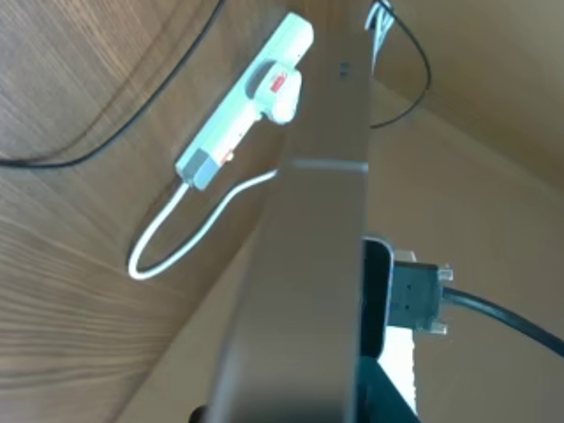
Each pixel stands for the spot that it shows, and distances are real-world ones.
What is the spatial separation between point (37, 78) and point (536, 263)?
32.90 inches

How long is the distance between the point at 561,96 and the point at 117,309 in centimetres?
63.1

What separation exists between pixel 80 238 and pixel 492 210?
0.707 meters

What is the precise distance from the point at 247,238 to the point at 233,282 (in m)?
0.078

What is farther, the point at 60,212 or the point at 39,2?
the point at 60,212

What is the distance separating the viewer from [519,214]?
953 millimetres

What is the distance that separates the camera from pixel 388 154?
1.002m

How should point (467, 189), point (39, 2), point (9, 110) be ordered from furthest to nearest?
point (467, 189) → point (9, 110) → point (39, 2)

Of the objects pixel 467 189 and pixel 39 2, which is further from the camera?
pixel 467 189

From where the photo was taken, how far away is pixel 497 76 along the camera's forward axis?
79.9 cm

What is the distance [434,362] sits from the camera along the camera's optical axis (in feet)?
2.958

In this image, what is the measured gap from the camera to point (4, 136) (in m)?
0.340

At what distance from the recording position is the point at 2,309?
0.451 m

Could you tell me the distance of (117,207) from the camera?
511 millimetres

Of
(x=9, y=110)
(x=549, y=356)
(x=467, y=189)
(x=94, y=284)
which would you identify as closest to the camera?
(x=9, y=110)

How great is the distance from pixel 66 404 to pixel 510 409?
63.6cm

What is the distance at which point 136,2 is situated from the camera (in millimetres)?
369

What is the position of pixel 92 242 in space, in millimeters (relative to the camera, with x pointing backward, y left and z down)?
(-512, 165, 26)

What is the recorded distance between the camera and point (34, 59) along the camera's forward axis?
32.2cm

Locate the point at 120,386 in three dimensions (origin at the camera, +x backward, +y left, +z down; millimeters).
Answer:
(-852, 232, 253)

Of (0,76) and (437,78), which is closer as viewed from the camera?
(0,76)

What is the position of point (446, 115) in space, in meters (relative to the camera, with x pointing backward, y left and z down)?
(-0.979, -0.289, -0.169)

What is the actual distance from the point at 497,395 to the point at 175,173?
62.7 centimetres
